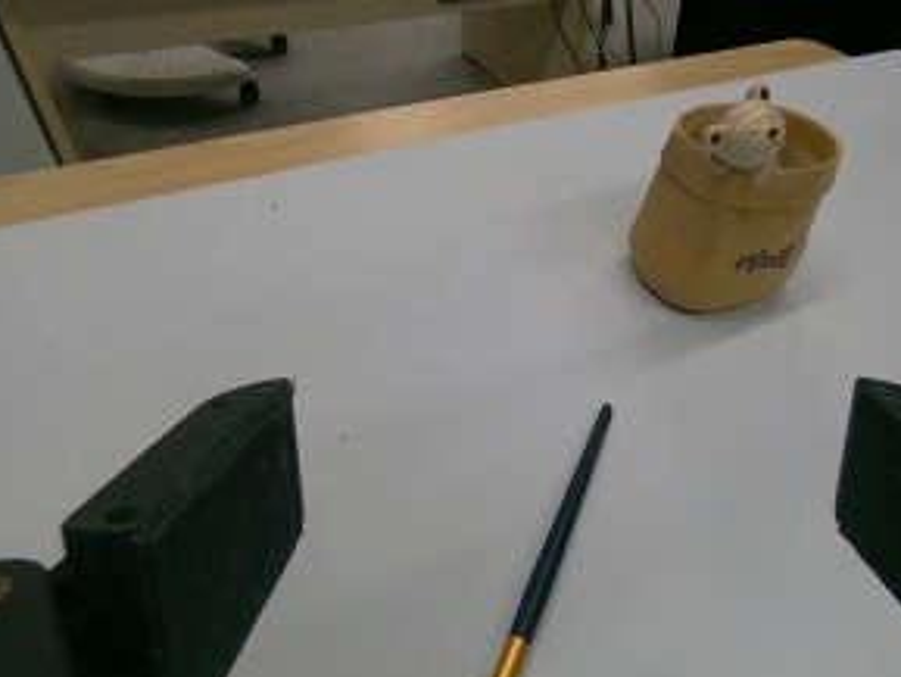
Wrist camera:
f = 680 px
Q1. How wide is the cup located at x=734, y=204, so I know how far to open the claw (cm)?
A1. 7.3 cm

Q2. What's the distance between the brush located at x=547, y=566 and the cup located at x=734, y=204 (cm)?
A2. 17.3 cm

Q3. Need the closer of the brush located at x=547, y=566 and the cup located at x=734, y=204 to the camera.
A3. the brush

